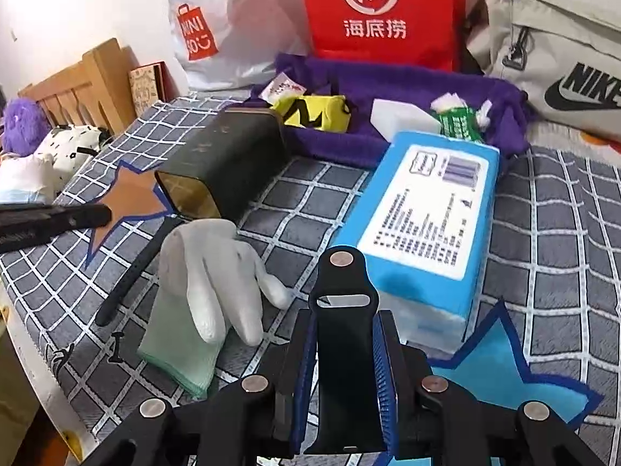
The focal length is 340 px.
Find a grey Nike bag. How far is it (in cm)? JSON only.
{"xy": [593, 71], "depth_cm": 30.0}
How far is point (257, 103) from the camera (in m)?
0.414
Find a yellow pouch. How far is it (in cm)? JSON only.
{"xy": [327, 113], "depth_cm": 36.1}
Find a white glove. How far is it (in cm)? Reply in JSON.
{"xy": [221, 275], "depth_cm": 20.1}
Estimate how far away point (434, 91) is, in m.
0.426
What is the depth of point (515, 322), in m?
0.208
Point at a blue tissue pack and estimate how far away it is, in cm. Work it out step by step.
Pixel: (420, 221)
Endpoints: (348, 217), (485, 254)
Apparent size = √((485 - 348)² + (254 - 217)²) = 142 px
Physical size ≈ 8.9 cm
Distance = focal length · physical size / apparent size = 340 · 8.9 / 142 = 21.3 cm
